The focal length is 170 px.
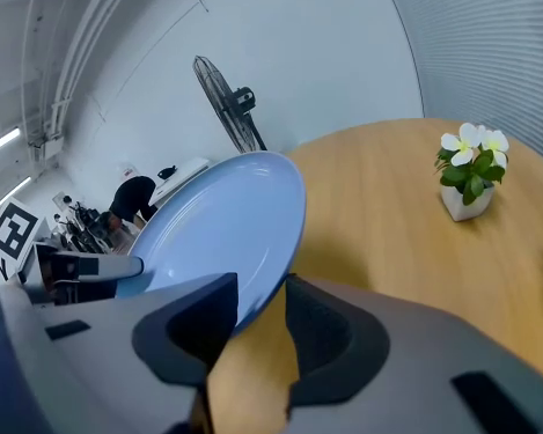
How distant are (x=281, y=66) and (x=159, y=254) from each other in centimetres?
162.9

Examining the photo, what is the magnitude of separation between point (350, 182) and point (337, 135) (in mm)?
327

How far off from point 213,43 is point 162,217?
1.856 meters

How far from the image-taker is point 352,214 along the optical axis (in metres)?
0.340

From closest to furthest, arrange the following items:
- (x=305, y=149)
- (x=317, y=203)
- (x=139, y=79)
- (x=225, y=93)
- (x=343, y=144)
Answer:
1. (x=317, y=203)
2. (x=343, y=144)
3. (x=305, y=149)
4. (x=225, y=93)
5. (x=139, y=79)

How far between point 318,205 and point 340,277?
18.4cm

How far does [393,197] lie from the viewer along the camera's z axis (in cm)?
31.7

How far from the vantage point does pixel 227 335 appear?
101 millimetres

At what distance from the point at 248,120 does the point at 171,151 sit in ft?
5.187

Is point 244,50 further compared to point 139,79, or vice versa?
point 139,79

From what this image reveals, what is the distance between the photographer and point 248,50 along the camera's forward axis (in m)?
1.102

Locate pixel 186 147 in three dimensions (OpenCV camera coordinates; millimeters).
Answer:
(-1097, -881, 1998)

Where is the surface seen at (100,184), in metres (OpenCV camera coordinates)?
(-4.031, -0.623, 3.030)

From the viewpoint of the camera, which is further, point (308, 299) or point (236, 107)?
point (236, 107)

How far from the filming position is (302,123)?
1466 mm

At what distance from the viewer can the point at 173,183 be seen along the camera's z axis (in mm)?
1373

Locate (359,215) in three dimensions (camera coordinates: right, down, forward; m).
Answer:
(0.173, 0.001, 0.330)

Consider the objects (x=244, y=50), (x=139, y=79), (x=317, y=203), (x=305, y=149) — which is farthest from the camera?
(x=139, y=79)

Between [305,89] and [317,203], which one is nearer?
[317,203]

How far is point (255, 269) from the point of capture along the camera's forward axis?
0.455 feet

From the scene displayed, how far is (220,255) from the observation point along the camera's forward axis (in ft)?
0.524

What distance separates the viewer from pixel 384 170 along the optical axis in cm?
37.7

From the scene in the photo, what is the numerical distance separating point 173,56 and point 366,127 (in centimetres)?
205.1
